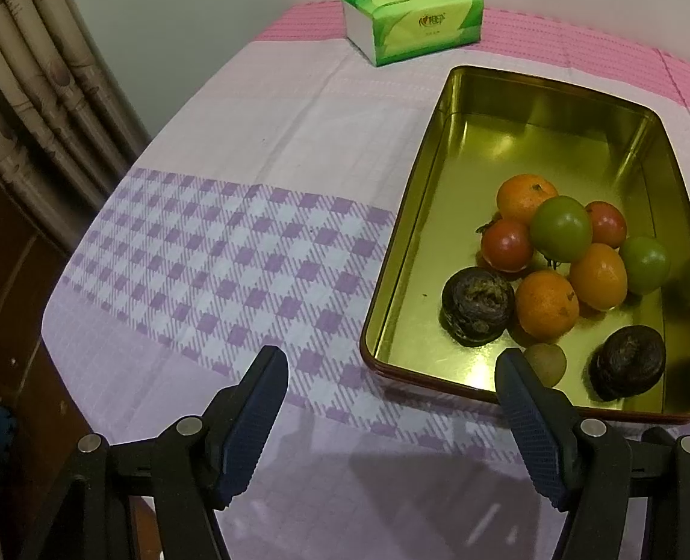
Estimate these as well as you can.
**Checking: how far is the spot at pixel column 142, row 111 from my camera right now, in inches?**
I'd estimate 34.9 inches.

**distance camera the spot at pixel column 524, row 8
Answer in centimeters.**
35.9 centimeters or so.

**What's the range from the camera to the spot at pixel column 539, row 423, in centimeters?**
Depth: 7.5 centimeters.

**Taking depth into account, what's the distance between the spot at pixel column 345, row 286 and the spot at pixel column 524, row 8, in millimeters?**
463 millimeters

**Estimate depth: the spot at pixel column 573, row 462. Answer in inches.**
Estimated at 2.4 inches.

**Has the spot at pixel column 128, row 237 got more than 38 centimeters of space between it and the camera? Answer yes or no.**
no

